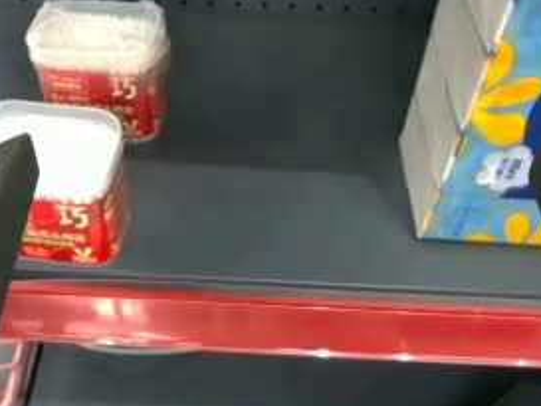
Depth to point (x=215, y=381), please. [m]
0.776 meters.
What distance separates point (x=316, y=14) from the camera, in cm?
57.9 centimeters.
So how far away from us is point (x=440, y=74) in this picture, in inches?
15.3 inches.
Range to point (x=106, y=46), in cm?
41.8 centimeters.
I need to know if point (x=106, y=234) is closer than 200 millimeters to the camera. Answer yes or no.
No.
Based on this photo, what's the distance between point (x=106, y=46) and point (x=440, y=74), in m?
0.213 meters.
